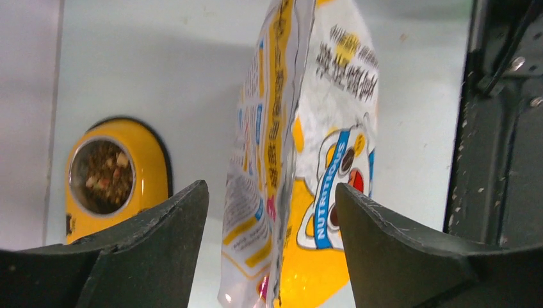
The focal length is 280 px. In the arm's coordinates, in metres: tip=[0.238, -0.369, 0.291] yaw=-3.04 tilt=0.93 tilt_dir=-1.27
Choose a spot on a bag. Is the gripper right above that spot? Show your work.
Bag: at (306, 126)
Going straight down, the gripper lands at: (316, 169)
Error right in the image ≈ 0.017 m, ignoring height (the point only appears left of the landing spot because of the viewpoint)
Error up in the image ≈ 0.036 m
Image right, in the arm's axes = (cos(yaw), sin(yaw)) = (cos(-3.04), sin(-3.04)) = (-0.995, -0.101)
Image up, in the arm's axes = (-sin(yaw), cos(yaw)) = (0.101, -0.995)
Move = error right · image right + error up · image up = 0.017 · (-0.995, -0.101) + 0.036 · (0.101, -0.995) = (-0.013, -0.038) m
Target = tip + move = (0.238, -0.369) + (-0.013, -0.038) = (0.225, -0.407) m
Length of the move = √((-0.013)² + (-0.038)²) = 0.040 m
Lined up (within 0.02 m)? 0.040 ≥ 0.02, so no
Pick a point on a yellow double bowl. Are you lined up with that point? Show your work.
Yellow double bowl: at (125, 131)
Going straight down, the gripper lands at: (316, 169)
Error right in the image ≈ -0.321 m
Error up in the image ≈ 0.063 m
Image right, in the arm's axes = (cos(yaw), sin(yaw)) = (cos(-3.04), sin(-3.04)) = (-0.995, -0.101)
Image up, in the arm's axes = (-sin(yaw), cos(yaw)) = (0.101, -0.995)
Move = error right · image right + error up · image up = -0.321 · (-0.995, -0.101) + 0.063 · (0.101, -0.995) = (0.326, -0.030) m
Target = tip + move = (0.238, -0.369) + (0.326, -0.030) = (0.564, -0.399) m
Length of the move = √(0.326² + (-0.030)²) = 0.327 m
Lined up (within 0.02 m)? 0.327 ≥ 0.02, so no
